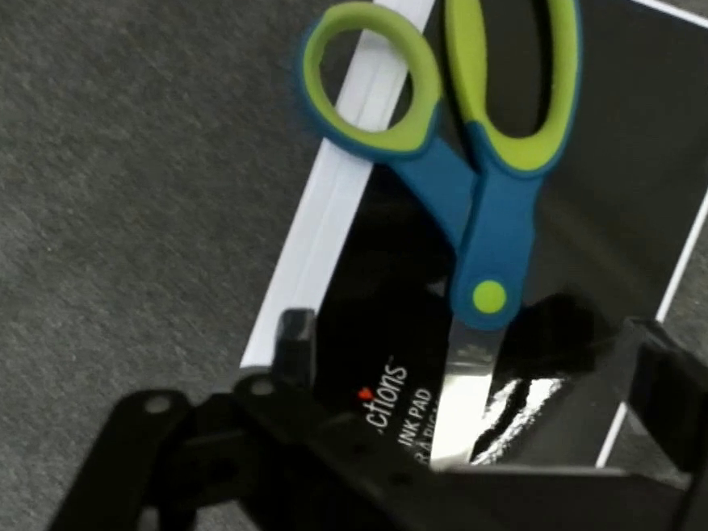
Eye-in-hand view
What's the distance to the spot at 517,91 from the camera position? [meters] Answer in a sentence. The spot at 517,91 is at a depth of 0.182 meters.
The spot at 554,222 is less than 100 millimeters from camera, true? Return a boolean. False
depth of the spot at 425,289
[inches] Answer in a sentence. Seen from the camera, the spot at 425,289 lies at a depth of 7.4 inches.
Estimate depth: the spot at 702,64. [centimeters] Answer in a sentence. The spot at 702,64 lies at roughly 18.3 centimeters from the camera.
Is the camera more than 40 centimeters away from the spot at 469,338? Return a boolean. False
